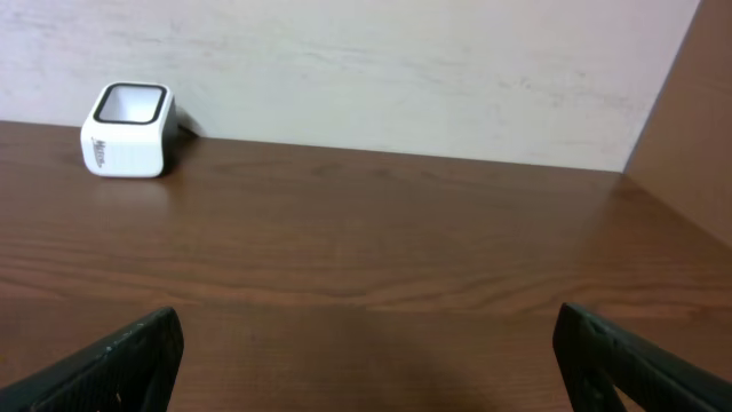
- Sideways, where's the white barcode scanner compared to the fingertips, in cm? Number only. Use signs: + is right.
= -27.1
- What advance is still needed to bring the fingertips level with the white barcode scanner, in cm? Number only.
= 35.2
